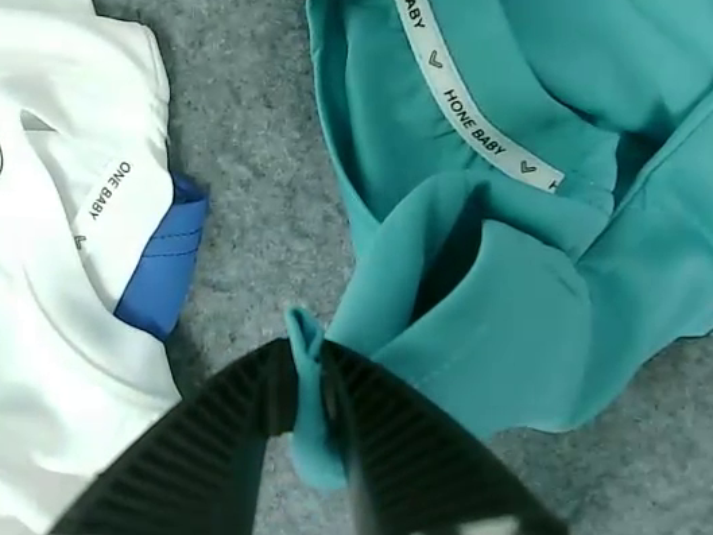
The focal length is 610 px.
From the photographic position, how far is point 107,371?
0.644ft

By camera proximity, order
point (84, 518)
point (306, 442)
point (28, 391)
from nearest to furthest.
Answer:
point (84, 518)
point (306, 442)
point (28, 391)

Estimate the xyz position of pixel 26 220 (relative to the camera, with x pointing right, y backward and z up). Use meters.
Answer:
(-0.108, -0.196, 0.015)

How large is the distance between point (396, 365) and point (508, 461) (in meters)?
0.129

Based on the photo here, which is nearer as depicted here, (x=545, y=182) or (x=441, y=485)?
(x=441, y=485)

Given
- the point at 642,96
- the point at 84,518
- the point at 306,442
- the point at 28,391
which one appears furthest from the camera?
the point at 28,391

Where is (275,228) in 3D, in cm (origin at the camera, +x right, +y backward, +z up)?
(-2.9, -21.3, 1.4)

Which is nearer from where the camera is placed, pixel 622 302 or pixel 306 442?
pixel 306 442

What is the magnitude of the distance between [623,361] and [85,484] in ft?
0.568

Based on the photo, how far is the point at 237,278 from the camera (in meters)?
0.219

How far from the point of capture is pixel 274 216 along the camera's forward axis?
8.33 inches

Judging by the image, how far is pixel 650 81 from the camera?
0.560 ft

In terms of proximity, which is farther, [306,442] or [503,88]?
[503,88]

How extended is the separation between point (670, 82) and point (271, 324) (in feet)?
0.486

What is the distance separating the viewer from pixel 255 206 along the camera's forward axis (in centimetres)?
21.1

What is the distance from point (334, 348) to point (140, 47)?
0.119 meters

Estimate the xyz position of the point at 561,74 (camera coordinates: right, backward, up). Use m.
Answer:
(0.058, -0.174, 0.055)

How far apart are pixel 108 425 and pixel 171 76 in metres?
0.116

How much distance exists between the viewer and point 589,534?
250 millimetres

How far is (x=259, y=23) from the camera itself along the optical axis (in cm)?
19.3

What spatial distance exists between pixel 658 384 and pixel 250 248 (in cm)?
15.8

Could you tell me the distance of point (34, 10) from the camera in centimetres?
18.5

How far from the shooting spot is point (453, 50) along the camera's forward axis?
7.07 inches
